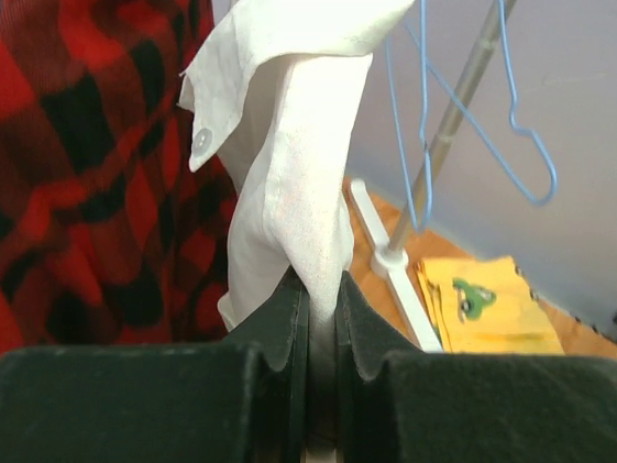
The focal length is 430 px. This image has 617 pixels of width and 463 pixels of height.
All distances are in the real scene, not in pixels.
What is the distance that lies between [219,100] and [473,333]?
1.860ft

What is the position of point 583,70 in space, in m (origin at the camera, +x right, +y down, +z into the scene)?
(0.363, -0.212, 0.543)

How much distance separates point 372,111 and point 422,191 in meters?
0.284

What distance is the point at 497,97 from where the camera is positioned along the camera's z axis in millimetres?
631

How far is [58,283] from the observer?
202 millimetres

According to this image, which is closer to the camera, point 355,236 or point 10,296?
point 10,296

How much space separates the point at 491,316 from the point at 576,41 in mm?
393

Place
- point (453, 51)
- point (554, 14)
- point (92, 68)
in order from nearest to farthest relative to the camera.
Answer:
point (92, 68) → point (554, 14) → point (453, 51)

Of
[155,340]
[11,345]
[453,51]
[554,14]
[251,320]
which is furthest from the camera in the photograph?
[453,51]

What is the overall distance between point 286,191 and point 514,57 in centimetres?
60.9

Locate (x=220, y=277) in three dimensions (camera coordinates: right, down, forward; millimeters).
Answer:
(-92, 48, 455)

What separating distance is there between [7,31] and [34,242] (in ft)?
0.269

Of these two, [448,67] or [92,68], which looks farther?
[448,67]

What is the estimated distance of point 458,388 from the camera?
32 millimetres

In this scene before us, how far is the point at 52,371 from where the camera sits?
0.110 ft

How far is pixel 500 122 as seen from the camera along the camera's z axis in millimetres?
648

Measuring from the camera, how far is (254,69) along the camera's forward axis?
0.128 metres

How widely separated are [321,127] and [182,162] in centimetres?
24.4

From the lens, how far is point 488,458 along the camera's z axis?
0.029 m

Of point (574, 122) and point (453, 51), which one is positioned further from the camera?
point (453, 51)

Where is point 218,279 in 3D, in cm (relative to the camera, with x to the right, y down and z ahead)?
(-9.4, 5.0, 45.4)

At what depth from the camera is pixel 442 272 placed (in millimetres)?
687

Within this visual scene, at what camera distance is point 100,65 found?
20.7 cm
